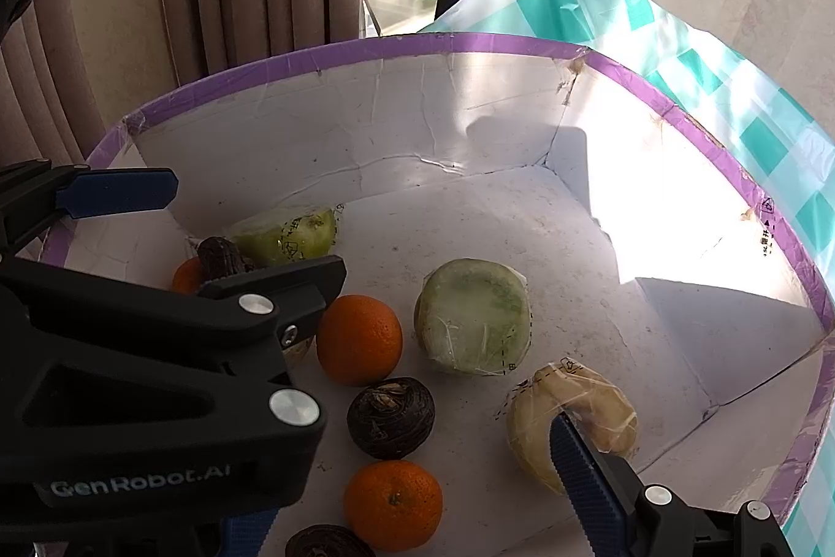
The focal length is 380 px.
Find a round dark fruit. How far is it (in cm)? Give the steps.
Position in the image: (390, 418)
Opposite edges: (355, 443), (430, 393)
Size in pixels = √((430 - 355)² + (443 - 393)²) = 90 px
Real size ≈ 4.1 cm
Depth = focal length · real size / size in pixels = 380 · 4.1 / 90 = 17.3 cm
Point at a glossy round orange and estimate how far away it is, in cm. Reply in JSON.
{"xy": [189, 277], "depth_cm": 17.4}
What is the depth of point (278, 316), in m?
0.072
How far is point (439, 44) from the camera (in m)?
0.178
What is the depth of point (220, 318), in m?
0.063
